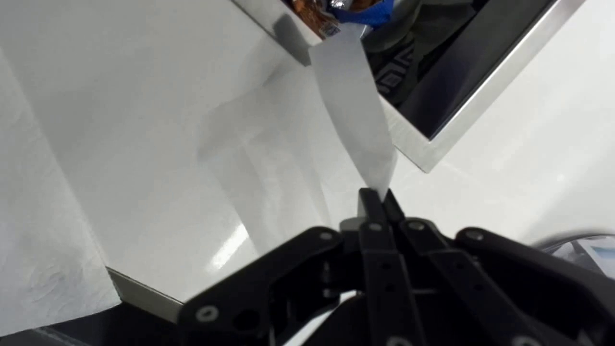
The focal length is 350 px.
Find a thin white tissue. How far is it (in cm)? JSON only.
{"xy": [353, 106], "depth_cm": 17.8}
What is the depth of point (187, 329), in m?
0.080
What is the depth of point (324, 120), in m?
0.227
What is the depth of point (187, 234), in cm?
23.7
